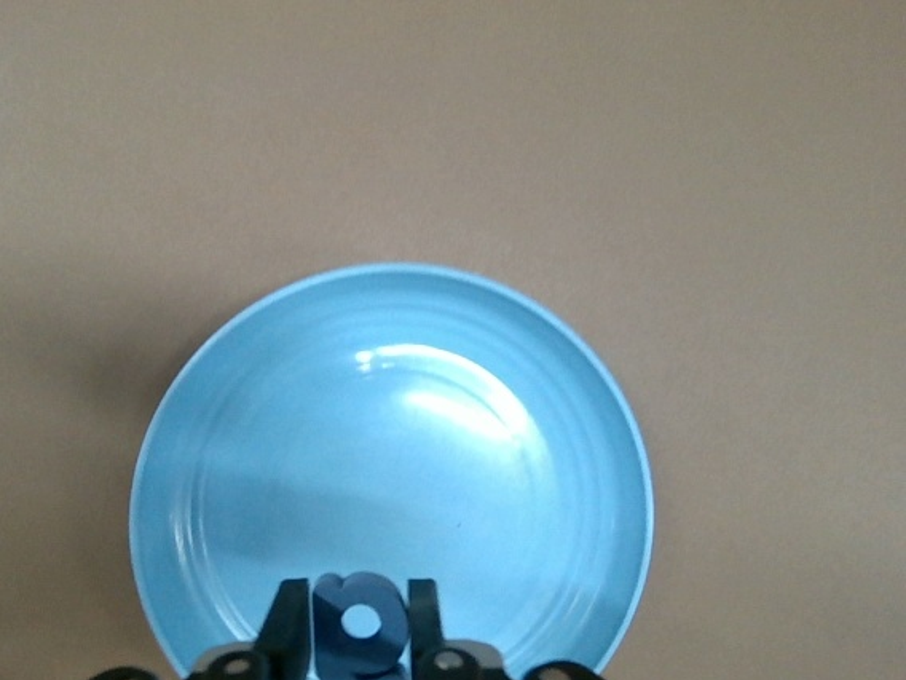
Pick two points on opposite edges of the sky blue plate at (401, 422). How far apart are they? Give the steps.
Real span ≈ 19.0 cm
Edges: (138, 468), (648, 470)
Apparent span = √((648 − 138)² + (470 − 468)²) = 510 px
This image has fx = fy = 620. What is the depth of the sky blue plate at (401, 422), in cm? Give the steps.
Depth = focal length × real span ÷ apparent span = 620 × 19.0 ÷ 510 = 23.1 cm
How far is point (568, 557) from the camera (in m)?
0.252
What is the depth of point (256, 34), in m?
0.241
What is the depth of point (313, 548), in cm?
24.9
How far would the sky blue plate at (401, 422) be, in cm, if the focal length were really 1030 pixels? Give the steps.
Depth = focal length × real span ÷ apparent span = 1030 × 19.0 ÷ 510 = 38.4 cm
